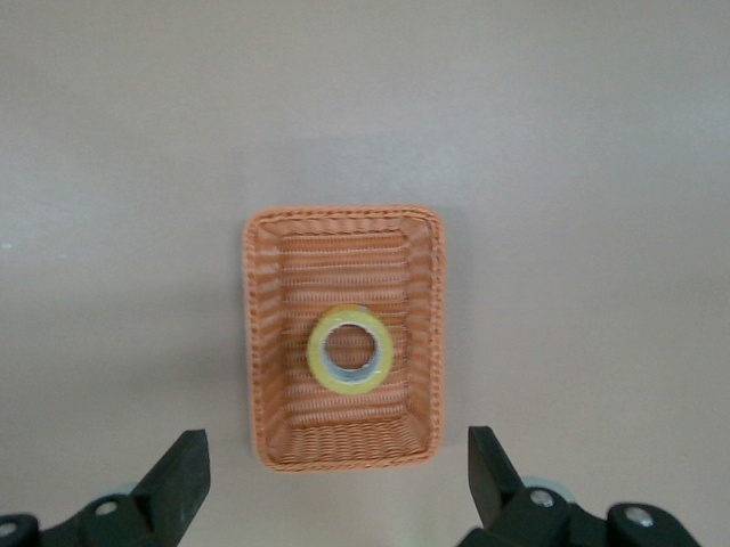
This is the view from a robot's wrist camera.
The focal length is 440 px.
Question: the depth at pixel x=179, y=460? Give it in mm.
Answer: 127 mm

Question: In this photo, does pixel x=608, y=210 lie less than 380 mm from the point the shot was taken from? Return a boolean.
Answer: false

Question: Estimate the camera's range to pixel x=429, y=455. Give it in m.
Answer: 0.571 m

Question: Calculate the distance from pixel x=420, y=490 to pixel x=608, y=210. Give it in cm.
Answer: 48.4 cm

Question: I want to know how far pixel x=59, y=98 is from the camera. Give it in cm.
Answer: 55.0 cm

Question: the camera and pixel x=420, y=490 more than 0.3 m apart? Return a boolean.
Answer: true

